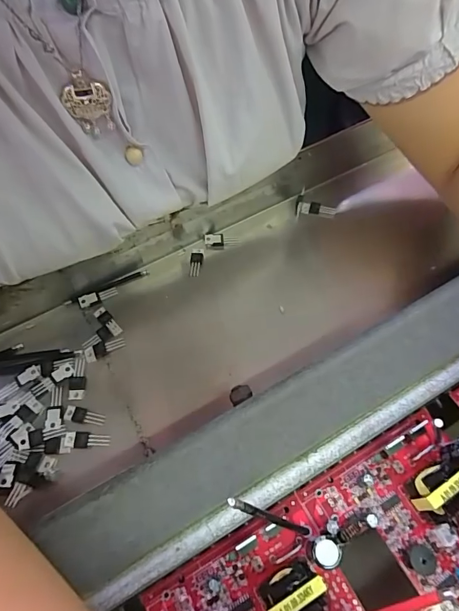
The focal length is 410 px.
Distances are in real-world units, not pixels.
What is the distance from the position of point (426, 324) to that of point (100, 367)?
21.5 centimetres

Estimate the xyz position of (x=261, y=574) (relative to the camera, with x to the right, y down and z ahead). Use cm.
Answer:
(1.4, 12.3, 18.4)

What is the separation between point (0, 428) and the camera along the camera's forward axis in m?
0.26

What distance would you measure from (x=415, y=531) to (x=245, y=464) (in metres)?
0.09

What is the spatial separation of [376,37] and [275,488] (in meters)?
0.24

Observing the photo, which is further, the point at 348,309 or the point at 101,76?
the point at 348,309

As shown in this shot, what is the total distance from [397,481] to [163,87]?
237 millimetres

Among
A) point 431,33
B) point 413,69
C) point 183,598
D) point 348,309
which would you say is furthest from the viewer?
point 348,309

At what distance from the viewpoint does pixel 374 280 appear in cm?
42.8

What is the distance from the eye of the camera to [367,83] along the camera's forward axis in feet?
0.83

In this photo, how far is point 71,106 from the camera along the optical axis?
0.20 meters

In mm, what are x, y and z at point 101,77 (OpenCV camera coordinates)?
(-63, -111, 198)

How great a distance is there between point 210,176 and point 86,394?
16.9 cm

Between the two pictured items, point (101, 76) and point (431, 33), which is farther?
point (431, 33)

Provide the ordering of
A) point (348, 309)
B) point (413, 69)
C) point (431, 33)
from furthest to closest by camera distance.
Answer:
point (348, 309) → point (413, 69) → point (431, 33)

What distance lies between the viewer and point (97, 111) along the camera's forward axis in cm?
20.4

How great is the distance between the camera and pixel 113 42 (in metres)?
0.20

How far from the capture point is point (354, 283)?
0.44 metres

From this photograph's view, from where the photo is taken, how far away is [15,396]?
0.27 metres

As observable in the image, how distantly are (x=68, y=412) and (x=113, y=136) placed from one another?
0.18 metres

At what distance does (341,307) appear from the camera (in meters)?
0.45

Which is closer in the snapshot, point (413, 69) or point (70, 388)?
point (413, 69)

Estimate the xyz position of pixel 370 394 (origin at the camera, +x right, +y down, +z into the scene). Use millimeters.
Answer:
(74, 47, 213)
